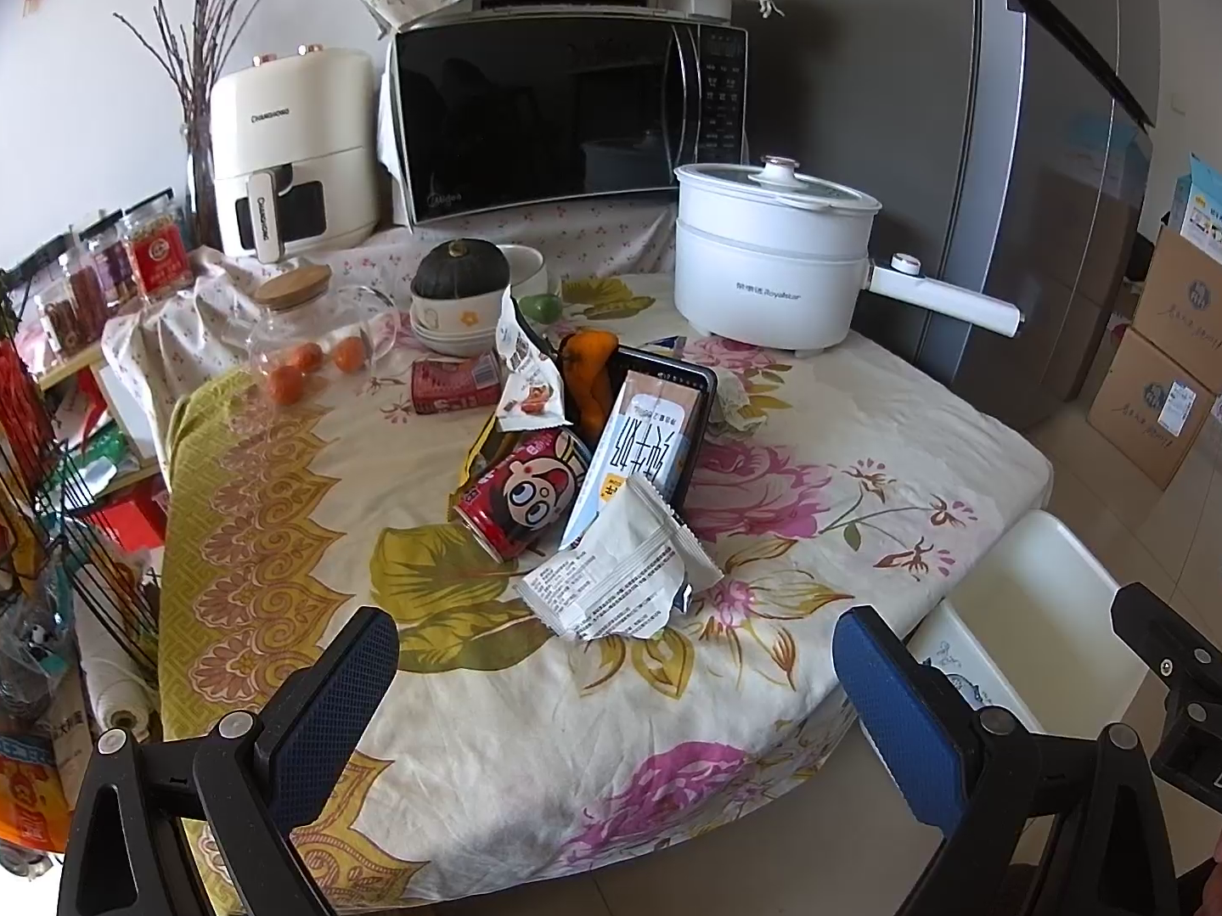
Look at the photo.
Determine the distance from the white wrapper near column 622, row 573 to the black tray near column 706, row 384. Use a full sentence.
The distance from the white wrapper to the black tray is 4.9 in.
Estimate the distance that separates the milk carton near column 639, row 446 and the squash near column 457, row 289. Use a full sentence.
The vector from the milk carton to the squash has a length of 11.7 in.
What depth would a depth sensor at the camera report for the white wrapper? Use a full sentence.
The white wrapper has a depth from the camera of 10.9 in.
Which is nearest the camera out of the red cartoon can and the empty white bin? Use a full sentence.
Out of the red cartoon can and the empty white bin, closest to the camera is the red cartoon can.
Not the pixel distance, the real one: how far is the microwave near column 567, row 115 from the empty white bin near column 1030, row 611? Use a full sentence.
distance from the microwave to the empty white bin is roughly 31.1 in
